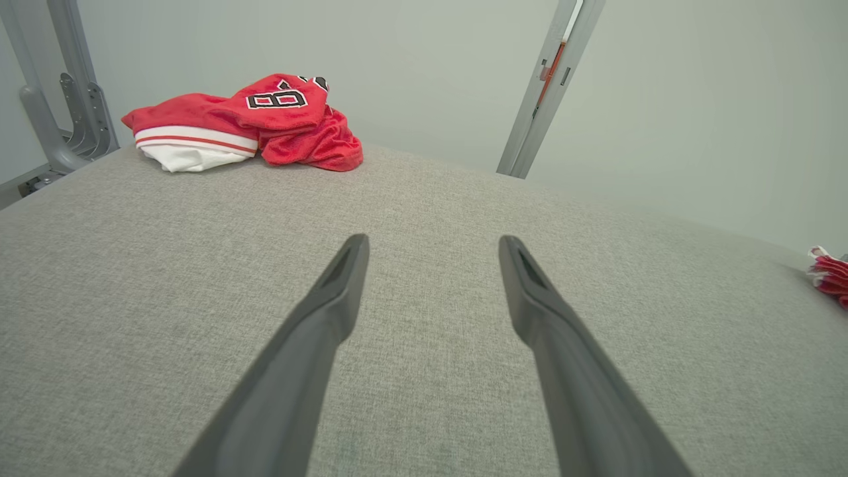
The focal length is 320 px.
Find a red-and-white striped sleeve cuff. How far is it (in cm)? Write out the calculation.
Location: (204, 138)
Endpoints: (135, 134), (257, 144)
Size in the image = sqrt((257 - 135)**2 + (144 - 134)**2) = 122 px
Actual size ~ 11.5 cm
Depth = focal length * actual size / size in the image = 320 * 11.5 / 122 = 30.2 cm
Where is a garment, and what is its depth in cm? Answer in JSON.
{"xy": [275, 120], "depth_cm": 32.3}
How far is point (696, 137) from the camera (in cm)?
69.2
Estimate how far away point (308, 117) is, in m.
0.328
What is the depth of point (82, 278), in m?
0.192
